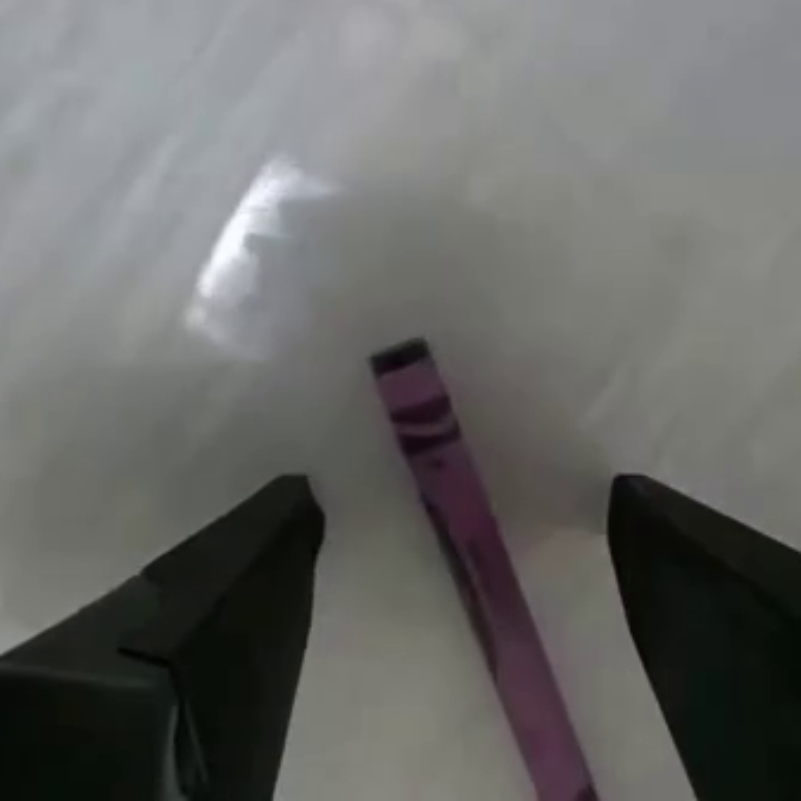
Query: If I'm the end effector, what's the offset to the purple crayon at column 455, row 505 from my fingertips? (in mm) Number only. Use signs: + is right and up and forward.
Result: -2, 6, -7
